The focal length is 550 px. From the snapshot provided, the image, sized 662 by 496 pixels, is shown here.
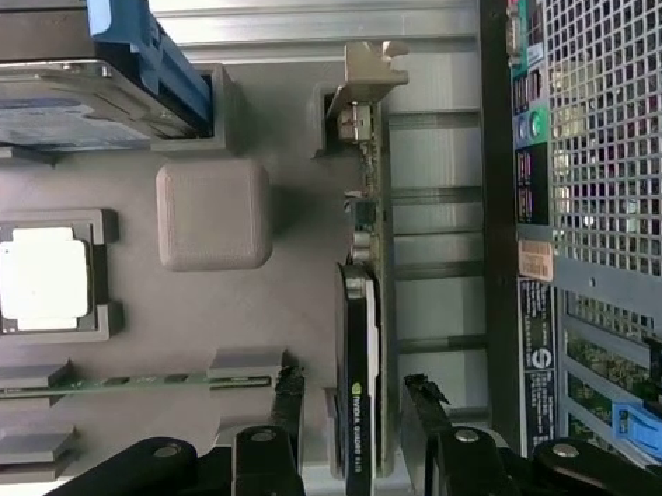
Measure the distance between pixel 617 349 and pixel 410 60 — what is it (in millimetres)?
172

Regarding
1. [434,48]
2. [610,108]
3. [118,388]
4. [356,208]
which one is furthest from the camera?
[434,48]

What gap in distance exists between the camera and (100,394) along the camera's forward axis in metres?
0.285

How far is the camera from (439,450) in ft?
0.333

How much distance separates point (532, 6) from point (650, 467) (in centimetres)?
19.0

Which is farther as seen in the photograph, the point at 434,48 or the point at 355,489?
the point at 434,48

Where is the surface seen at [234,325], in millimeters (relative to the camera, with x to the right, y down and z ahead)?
(-50, 40, 287)

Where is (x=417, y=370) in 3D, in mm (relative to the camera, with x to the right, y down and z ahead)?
(46, 66, 299)

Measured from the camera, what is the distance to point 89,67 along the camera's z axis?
0.443ft

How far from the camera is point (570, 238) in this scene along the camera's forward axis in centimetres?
22.5

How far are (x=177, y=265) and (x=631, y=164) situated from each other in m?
0.146

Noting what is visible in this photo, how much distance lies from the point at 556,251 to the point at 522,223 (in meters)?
0.035

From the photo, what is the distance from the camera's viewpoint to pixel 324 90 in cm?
24.0

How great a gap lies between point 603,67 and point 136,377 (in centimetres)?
24.9

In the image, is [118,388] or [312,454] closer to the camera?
[118,388]

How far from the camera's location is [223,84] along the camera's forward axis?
24.0 centimetres

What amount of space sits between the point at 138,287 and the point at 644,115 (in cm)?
23.5

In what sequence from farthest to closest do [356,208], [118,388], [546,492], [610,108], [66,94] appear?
[118,388]
[356,208]
[610,108]
[66,94]
[546,492]

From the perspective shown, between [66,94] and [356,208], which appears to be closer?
[66,94]

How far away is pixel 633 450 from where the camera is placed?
0.633 feet

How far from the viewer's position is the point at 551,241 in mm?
238

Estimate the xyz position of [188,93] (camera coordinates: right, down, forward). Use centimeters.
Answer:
(-5.4, -5.9, 20.8)

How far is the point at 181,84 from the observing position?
194mm
